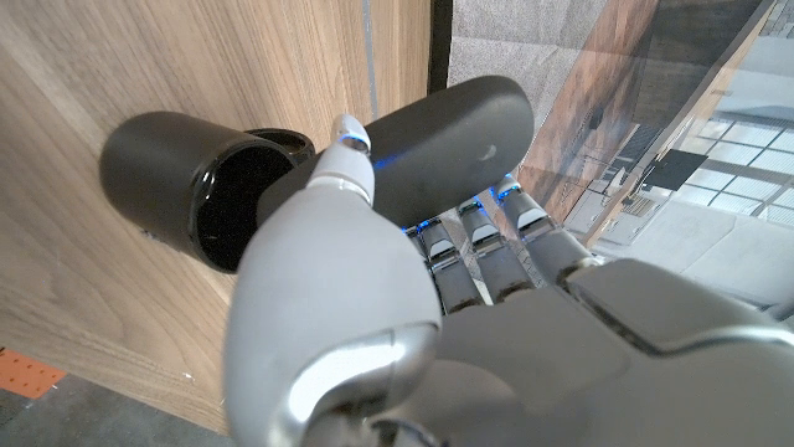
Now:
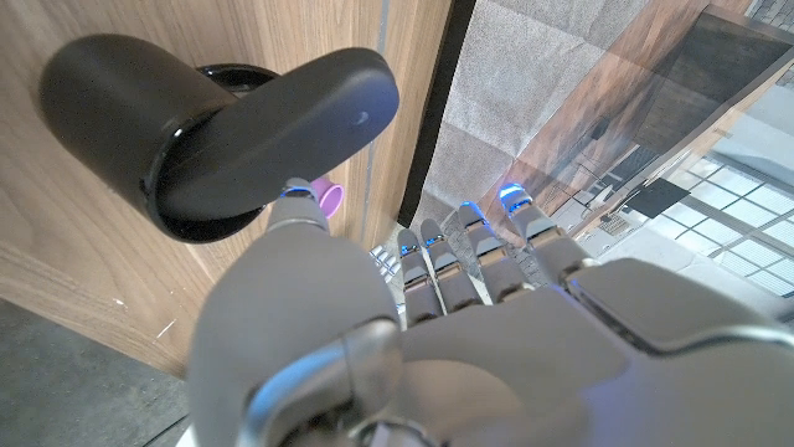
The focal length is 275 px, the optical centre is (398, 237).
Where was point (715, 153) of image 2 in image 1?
[720, 113]
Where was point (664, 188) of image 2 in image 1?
[678, 158]
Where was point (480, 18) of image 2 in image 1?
[458, 53]
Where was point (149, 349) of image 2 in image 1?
[214, 416]
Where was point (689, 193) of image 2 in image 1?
[706, 157]
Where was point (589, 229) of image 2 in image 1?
[614, 215]
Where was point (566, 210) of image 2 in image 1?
[584, 202]
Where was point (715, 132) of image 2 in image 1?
[713, 93]
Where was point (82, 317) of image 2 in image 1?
[160, 393]
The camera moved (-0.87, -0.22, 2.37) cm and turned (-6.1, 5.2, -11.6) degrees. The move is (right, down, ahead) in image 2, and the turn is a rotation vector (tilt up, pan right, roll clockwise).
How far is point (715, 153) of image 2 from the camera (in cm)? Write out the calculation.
Same point in image 1: (720, 113)
Lens distortion: small, but non-square pixels can throw off triangulation
Estimated depth ≈ 45.0 cm
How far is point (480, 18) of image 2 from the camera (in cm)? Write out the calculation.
Same point in image 1: (458, 53)
Lens distortion: small, but non-square pixels can throw off triangulation
Estimated depth ≈ 51.5 cm
